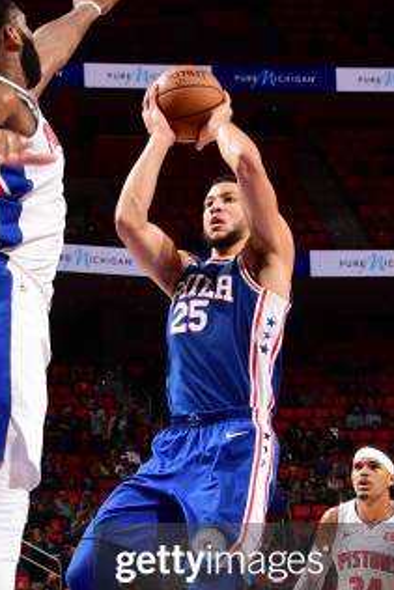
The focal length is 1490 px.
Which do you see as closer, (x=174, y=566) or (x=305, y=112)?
(x=174, y=566)

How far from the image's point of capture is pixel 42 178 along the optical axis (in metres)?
3.66

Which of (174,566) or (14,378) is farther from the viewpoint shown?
(174,566)

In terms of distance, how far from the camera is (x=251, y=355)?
17.3ft

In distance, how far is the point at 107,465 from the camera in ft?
76.3

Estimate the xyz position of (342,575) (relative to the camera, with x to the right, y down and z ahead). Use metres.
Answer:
(0.87, 1.68, 8.84)

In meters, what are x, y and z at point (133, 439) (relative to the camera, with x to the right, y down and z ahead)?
(-1.03, 2.34, 24.09)

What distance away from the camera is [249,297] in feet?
17.4

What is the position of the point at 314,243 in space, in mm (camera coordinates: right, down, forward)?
(2152, -936, 27449)

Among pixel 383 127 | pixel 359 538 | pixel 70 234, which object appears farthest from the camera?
pixel 383 127

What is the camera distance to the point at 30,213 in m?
3.62

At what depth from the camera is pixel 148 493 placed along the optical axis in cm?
500

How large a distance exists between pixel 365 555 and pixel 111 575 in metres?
4.23

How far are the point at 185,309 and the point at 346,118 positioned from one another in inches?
999

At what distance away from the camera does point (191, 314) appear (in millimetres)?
5330

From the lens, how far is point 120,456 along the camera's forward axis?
23.4 meters

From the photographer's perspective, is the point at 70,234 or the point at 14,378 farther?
the point at 70,234

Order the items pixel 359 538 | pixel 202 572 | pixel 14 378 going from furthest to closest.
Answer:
pixel 359 538 > pixel 202 572 > pixel 14 378

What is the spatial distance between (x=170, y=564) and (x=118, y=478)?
18.1 m

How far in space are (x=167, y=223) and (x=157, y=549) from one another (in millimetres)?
23101

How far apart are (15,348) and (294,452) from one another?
2134 centimetres

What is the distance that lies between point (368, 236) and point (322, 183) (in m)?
1.75

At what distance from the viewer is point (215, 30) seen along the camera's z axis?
29.8 meters
